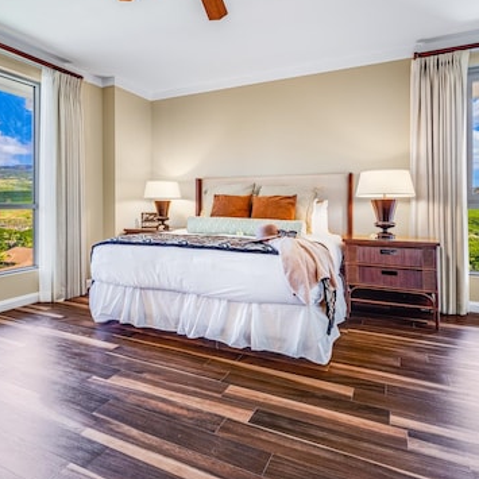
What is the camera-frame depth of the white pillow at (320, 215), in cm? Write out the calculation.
Edges: (320, 199), (320, 235)
True span across the view: about 36.3 cm
Span in pixels = 235 - 199 = 36 px
Focal length: about 370 px
Distance = focal length * true span / span in pixels = 370 * 36.3 / 36 = 373.1 cm
